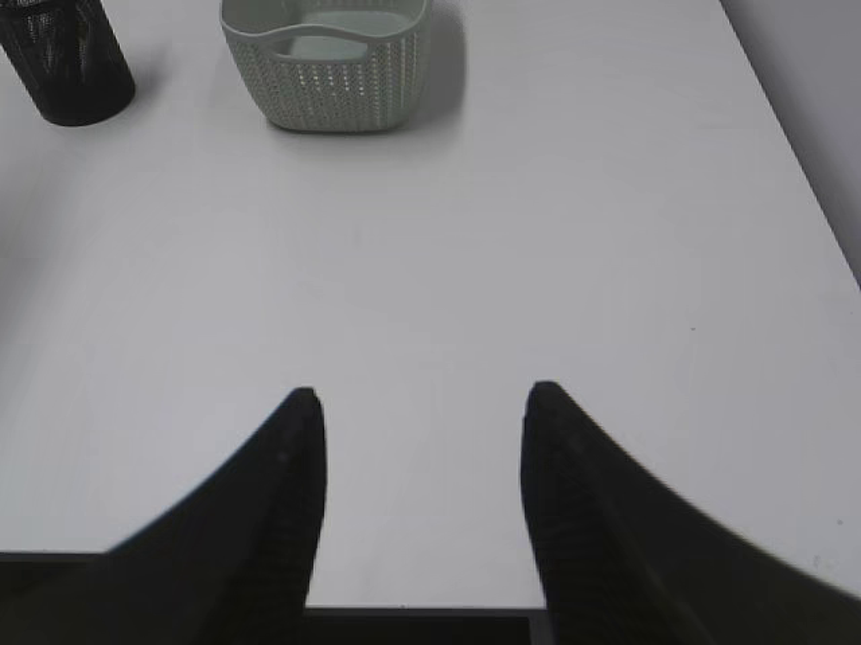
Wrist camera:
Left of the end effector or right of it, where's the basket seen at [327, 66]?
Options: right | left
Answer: left
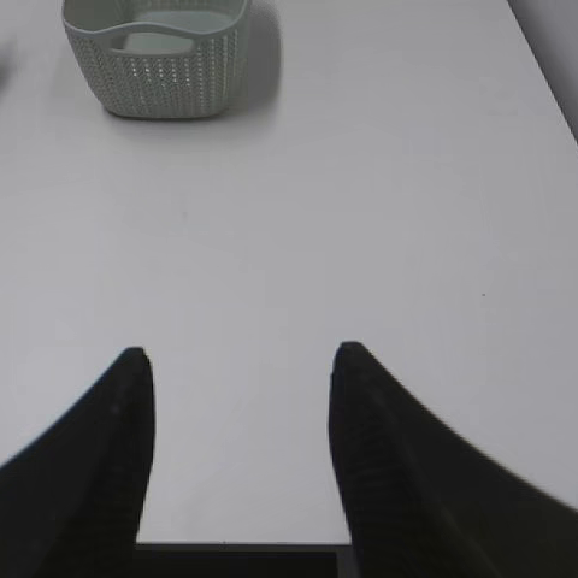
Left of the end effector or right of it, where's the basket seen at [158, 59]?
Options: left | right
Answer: left
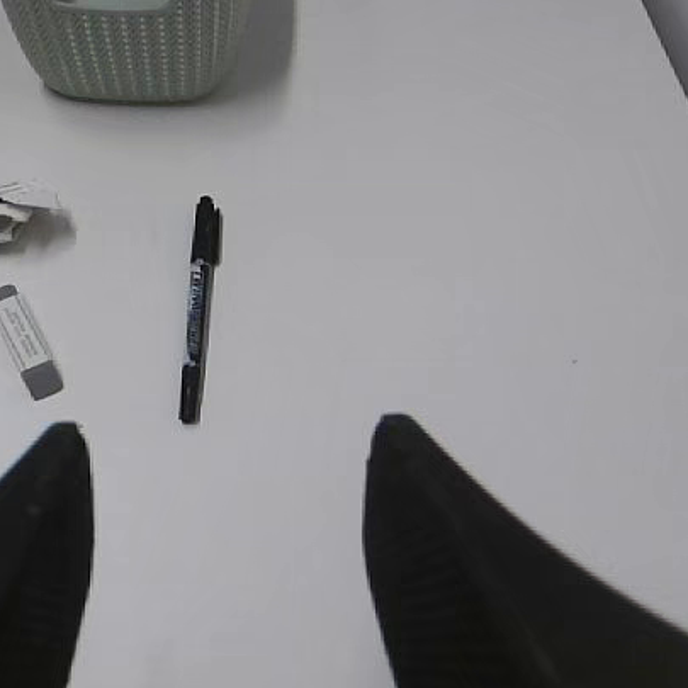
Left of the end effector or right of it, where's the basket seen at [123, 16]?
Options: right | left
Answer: left
